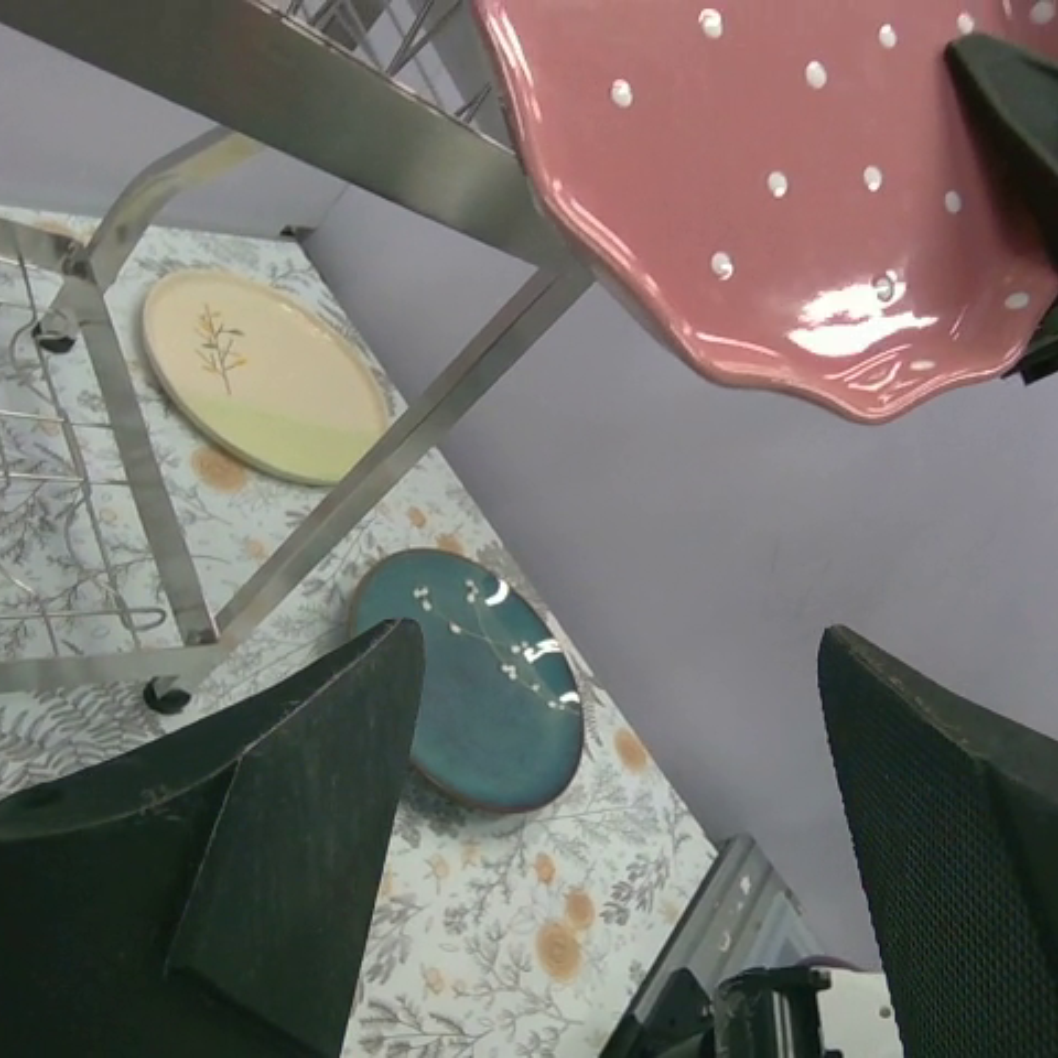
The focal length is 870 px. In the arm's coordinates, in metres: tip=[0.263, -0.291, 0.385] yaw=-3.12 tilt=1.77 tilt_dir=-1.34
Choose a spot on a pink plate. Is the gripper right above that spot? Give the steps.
Pink plate: at (763, 170)
Spot straight below the gripper: left of the image
Offset right in the image ≈ -0.012 m, after correcting for the viewing angle (in raw pixels, the point is right of the landing spot)
Offset up in the image ≈ 0.123 m
Image right, in the arm's axes = (cos(yaw), sin(yaw)) = (cos(-3.12), sin(-3.12)) = (-1.000, -0.022)
Image up, in the arm's axes = (-sin(yaw), cos(yaw)) = (0.022, -1.000)
Move = offset right · image right + offset up · image up = -0.012 · (-1.000, -0.022) + 0.123 · (0.022, -1.000) = (0.015, -0.123) m
Target = tip + move = (0.263, -0.291) + (0.015, -0.123) = (0.278, -0.414) m
Distance to move = √(0.015² + (-0.123)²) = 0.124 m
Lined up (within 0.02 m)? 0.124 ≥ 0.02, so no
